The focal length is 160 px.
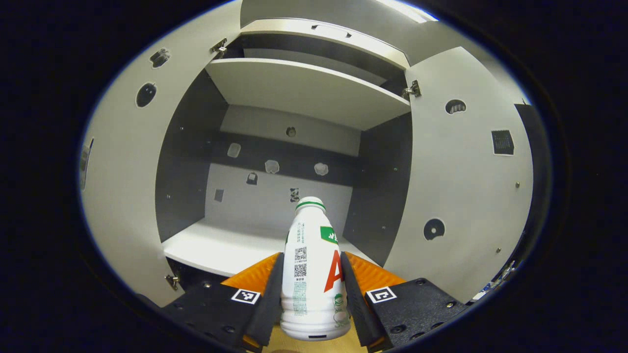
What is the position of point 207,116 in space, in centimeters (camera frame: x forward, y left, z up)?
(32.8, 29.2, 19.3)

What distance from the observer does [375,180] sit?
1.336 ft

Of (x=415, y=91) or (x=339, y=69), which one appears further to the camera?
(x=339, y=69)

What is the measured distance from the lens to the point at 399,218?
0.918 feet

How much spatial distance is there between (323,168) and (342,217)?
202 millimetres

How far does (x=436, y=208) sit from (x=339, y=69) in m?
0.492

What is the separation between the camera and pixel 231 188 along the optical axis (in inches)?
17.73

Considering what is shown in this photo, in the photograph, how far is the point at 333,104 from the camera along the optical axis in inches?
15.14

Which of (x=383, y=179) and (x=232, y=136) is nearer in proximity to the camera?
(x=383, y=179)

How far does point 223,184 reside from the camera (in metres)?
0.445

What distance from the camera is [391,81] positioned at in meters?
0.345

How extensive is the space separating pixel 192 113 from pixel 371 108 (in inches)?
17.57

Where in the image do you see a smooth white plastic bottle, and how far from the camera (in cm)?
[314,275], 9.5 cm

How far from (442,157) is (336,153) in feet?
1.177

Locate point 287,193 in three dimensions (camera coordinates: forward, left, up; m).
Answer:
(0.486, 0.080, -0.055)

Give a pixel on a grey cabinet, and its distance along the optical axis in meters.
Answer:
(294,147), 0.493 meters

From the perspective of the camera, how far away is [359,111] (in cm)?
39.5

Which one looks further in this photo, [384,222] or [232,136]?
[232,136]

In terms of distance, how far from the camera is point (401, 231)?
25.9 cm
